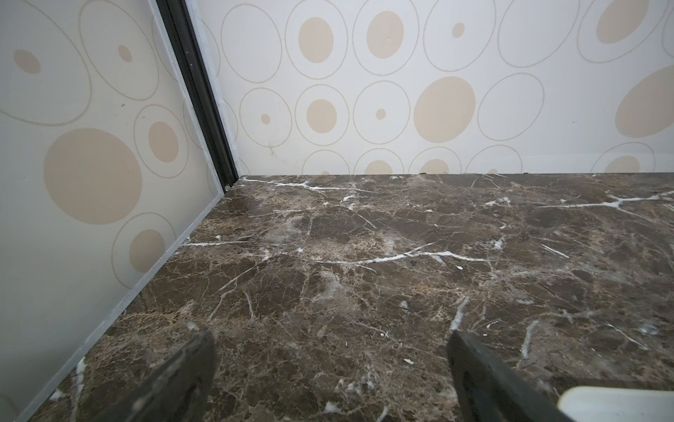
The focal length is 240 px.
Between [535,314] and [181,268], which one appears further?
[181,268]

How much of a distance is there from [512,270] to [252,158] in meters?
0.48

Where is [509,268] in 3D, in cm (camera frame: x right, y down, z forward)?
(19.3, 5.9, 25.9)

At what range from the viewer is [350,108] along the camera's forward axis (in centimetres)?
44.1

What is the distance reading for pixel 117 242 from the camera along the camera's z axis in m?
0.30

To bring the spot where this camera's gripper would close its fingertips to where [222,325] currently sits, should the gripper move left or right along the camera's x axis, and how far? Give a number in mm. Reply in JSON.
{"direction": "left", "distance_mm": 108}

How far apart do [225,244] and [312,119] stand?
0.884ft

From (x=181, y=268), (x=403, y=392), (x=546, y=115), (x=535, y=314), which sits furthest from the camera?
(x=546, y=115)

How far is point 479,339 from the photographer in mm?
203

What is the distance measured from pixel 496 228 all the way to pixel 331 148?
311mm

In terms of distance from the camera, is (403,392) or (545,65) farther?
(545,65)

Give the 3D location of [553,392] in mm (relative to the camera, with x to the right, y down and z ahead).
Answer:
(159, 122, 171)

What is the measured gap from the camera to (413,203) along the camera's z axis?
14.59 inches

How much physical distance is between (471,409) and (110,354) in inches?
11.33

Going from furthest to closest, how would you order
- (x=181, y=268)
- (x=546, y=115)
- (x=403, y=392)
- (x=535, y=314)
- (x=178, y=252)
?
1. (x=546, y=115)
2. (x=178, y=252)
3. (x=181, y=268)
4. (x=535, y=314)
5. (x=403, y=392)

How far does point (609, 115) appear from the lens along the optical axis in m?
0.40

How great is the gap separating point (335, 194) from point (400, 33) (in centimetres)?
26.1

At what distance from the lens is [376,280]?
259mm

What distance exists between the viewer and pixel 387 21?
370 mm

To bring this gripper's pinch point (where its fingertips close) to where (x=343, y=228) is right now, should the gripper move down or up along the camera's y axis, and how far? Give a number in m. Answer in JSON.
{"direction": "up", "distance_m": 0.028}

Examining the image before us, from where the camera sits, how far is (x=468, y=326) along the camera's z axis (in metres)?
0.21

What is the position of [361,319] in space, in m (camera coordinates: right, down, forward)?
(0.025, 0.095, 0.224)

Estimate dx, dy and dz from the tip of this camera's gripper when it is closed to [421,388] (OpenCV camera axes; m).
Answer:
(0.067, 0.074, 0.084)

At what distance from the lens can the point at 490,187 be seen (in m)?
0.39

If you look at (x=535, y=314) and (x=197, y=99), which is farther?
(x=197, y=99)

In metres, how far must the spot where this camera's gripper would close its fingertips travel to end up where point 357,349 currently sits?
0.13

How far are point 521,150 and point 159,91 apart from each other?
63.7 cm
